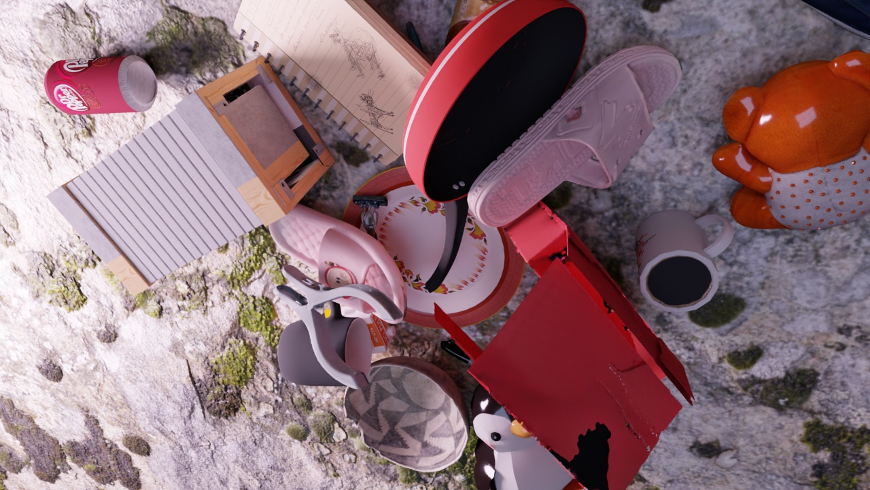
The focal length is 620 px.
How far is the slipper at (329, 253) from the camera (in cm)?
74.8
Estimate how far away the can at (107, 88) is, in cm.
72.4
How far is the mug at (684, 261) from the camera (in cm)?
65.5
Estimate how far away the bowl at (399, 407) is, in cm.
85.7
